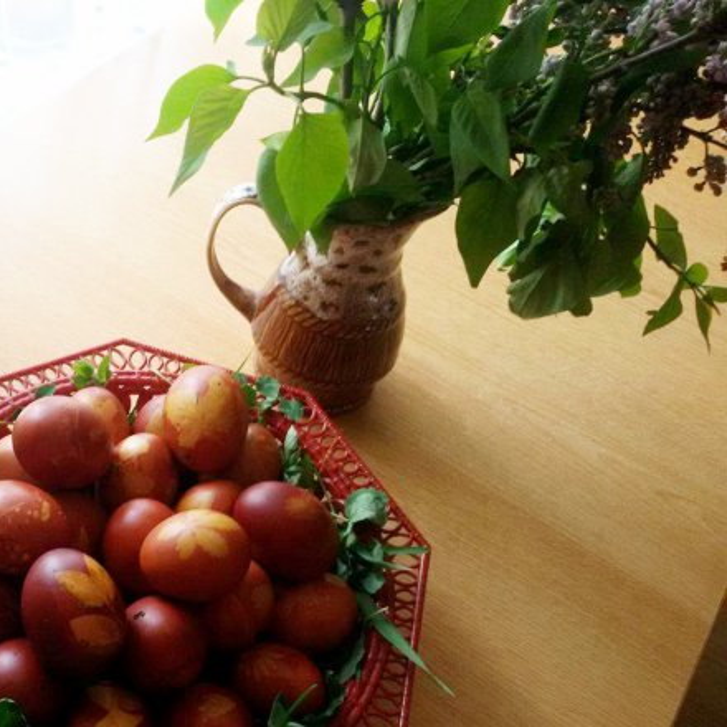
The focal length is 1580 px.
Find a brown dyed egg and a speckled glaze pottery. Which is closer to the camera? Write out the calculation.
Brown dyed egg: at (73, 613), depth ≈ 75.6 cm
Speckled glaze pottery: at (326, 308), depth ≈ 93.9 cm
Depths: 75.6 < 93.9
Answer: brown dyed egg
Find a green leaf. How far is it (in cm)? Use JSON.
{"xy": [313, 166], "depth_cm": 76.0}
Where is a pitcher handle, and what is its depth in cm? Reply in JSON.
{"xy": [213, 263], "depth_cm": 96.9}
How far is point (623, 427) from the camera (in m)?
1.036
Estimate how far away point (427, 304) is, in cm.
110.5
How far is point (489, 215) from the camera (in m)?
0.801
